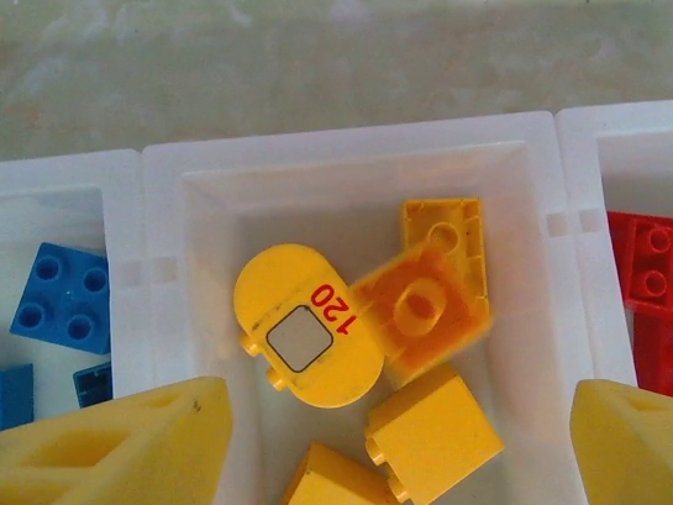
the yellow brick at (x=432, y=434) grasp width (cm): 3.8
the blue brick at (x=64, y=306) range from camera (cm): 16.2
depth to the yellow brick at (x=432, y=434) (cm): 17.5
